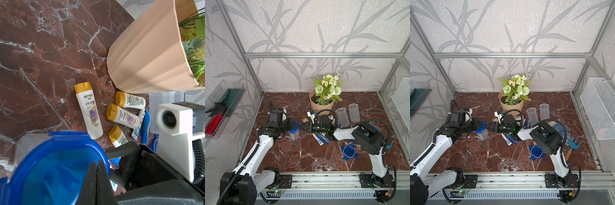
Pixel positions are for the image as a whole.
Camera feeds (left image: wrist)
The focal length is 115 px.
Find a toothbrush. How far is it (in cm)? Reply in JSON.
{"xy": [145, 126], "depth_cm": 39.5}
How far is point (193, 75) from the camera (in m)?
0.187
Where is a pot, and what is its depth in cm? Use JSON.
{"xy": [150, 58], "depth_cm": 21.3}
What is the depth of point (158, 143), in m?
0.169
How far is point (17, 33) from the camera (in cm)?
20.7
